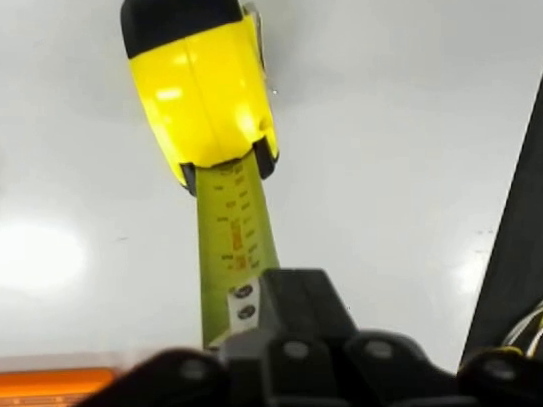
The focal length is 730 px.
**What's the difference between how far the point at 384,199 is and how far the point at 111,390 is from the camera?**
Roughly 26.6 centimeters

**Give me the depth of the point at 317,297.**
Roughly 15.5 centimeters

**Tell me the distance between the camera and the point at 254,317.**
Roughly 17.7 centimeters

